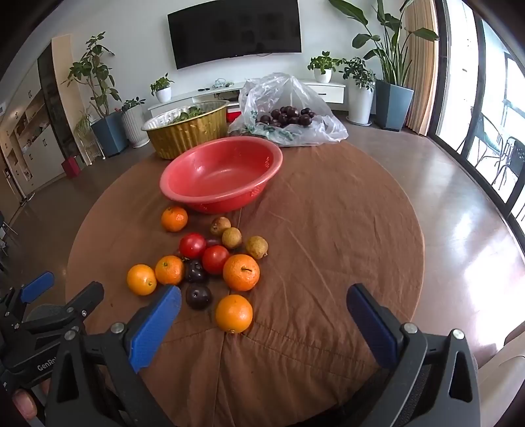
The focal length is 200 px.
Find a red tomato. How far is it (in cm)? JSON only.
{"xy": [216, 255], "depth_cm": 21.5}
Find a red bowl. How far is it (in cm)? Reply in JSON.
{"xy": [221, 175], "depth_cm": 36.1}
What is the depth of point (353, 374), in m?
0.135
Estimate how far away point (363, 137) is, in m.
1.571
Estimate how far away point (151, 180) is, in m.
0.397
